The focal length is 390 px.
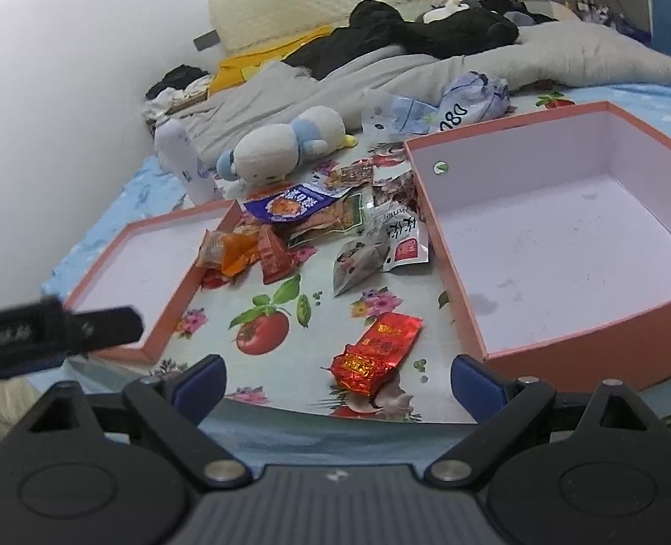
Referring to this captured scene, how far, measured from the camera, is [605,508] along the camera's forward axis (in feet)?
0.128

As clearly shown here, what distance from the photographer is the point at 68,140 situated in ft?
4.571

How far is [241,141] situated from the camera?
70.8 centimetres

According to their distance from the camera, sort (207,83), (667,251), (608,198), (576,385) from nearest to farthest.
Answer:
(576,385), (667,251), (608,198), (207,83)

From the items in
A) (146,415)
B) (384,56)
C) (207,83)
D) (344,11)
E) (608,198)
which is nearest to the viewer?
(146,415)

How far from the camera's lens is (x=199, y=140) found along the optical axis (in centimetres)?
102.5

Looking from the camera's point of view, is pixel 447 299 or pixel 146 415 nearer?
pixel 146 415

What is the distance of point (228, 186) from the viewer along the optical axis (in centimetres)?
82.5

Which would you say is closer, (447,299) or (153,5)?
(447,299)

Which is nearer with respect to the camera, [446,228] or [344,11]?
[446,228]

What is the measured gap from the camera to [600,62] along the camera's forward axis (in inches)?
25.22

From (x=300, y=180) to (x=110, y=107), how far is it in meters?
1.576

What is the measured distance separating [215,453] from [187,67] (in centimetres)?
252.4

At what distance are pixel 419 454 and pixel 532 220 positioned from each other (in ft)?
1.075

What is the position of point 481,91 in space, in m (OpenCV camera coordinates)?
(0.275, -0.342, 0.634)

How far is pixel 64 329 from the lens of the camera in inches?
4.76

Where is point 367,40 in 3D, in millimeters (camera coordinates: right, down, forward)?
(91, -665, 964)

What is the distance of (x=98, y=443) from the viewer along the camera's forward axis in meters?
0.056

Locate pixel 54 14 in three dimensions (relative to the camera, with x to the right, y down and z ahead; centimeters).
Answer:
(-138.6, -125.9, 118.5)

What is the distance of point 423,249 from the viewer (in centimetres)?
44.0

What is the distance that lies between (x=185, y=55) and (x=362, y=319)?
236.1cm

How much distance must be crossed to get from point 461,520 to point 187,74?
2.448 metres

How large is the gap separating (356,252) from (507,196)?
0.238 m
